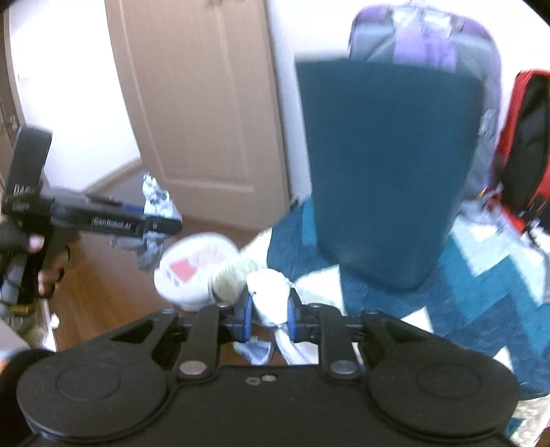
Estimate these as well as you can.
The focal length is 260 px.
| the white tissue wad seen at x=270, y=292/the teal-and-white rug seen at x=481, y=289 closer to camera | white tissue wad |
| true distance the teal-and-white rug seen at x=481, y=289 to the spot at pixel x=466, y=252 (meters) | 0.088 |
| the wood floor seen at x=110, y=292 camera depth (meters) | 0.934 |
